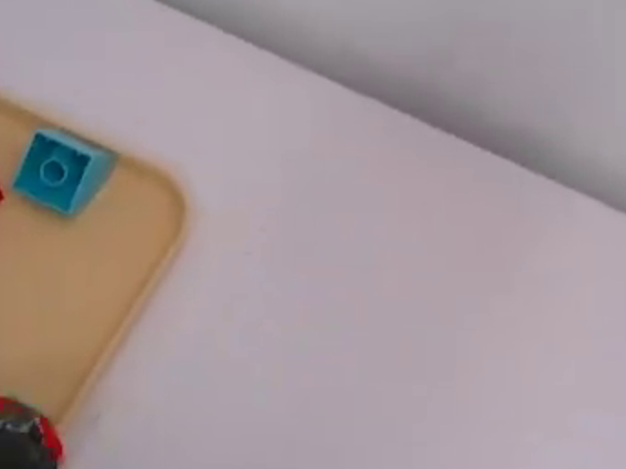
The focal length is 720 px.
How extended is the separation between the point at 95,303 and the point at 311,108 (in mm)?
184

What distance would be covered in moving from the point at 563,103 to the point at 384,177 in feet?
0.432

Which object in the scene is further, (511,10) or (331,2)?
(331,2)

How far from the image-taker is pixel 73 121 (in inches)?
15.98

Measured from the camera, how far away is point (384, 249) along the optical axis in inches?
15.93

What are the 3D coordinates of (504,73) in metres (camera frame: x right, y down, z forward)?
(0.125, -0.105, 0.450)

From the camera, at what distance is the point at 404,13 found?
444mm

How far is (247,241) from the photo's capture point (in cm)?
38.7

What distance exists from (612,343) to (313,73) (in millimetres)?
253

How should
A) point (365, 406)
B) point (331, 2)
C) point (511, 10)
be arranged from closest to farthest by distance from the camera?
point (365, 406) < point (511, 10) < point (331, 2)

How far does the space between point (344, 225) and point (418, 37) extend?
0.140 meters

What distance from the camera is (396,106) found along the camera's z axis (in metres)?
0.500

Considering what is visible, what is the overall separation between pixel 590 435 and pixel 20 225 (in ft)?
1.010

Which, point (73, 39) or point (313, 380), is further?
point (73, 39)

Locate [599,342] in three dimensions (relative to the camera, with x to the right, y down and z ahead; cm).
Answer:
(16.6, 6.3, 40.2)

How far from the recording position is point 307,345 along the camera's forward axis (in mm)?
362

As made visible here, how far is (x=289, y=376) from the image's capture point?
351 millimetres

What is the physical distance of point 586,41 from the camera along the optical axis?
1.351ft

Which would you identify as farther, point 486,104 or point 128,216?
point 486,104

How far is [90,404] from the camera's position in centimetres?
32.5

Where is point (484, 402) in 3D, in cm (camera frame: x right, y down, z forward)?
(8.9, 8.6, 36.6)

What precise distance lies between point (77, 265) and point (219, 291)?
69 millimetres

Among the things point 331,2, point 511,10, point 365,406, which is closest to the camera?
point 365,406
